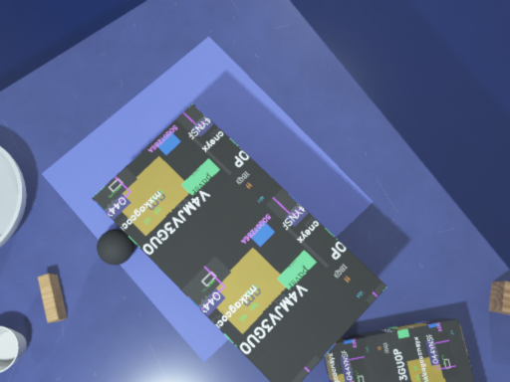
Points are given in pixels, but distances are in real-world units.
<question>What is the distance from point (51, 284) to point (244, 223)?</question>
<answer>23.3 centimeters</answer>
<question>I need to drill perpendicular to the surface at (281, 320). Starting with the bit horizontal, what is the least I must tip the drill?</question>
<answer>90°</answer>
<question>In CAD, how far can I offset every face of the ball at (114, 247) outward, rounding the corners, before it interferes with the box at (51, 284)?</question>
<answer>5.5 centimeters</answer>
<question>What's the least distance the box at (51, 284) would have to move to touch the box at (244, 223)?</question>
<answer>9.4 centimeters</answer>
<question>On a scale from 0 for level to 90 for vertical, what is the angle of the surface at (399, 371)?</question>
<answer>0°</answer>
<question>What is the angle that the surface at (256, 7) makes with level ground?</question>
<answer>0°</answer>
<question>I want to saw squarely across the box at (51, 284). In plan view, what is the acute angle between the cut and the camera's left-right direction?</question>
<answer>19°</answer>
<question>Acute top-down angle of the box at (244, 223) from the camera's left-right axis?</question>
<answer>44°</answer>
